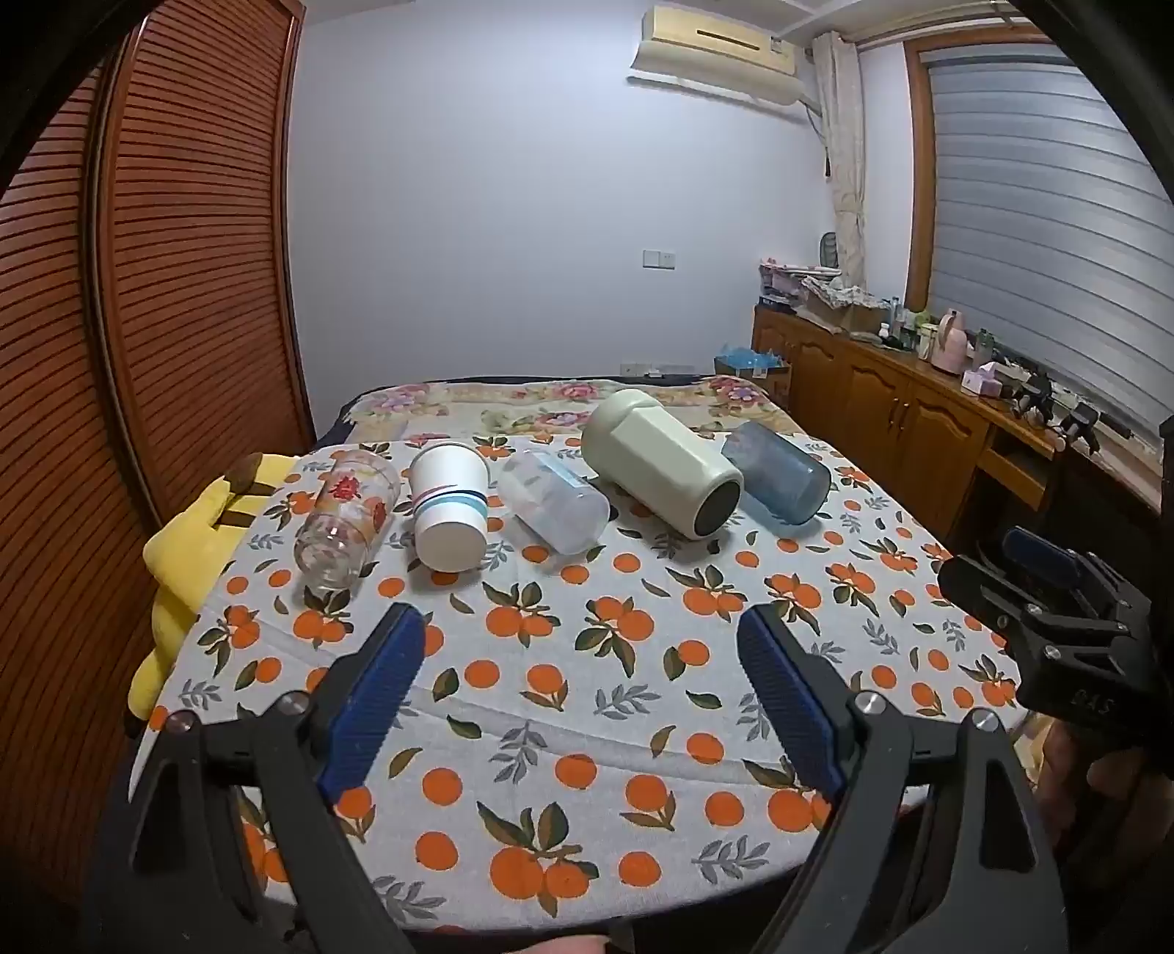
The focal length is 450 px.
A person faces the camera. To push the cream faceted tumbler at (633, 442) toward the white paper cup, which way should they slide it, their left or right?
right
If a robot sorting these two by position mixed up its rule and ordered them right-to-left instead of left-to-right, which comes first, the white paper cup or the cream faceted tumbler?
the cream faceted tumbler
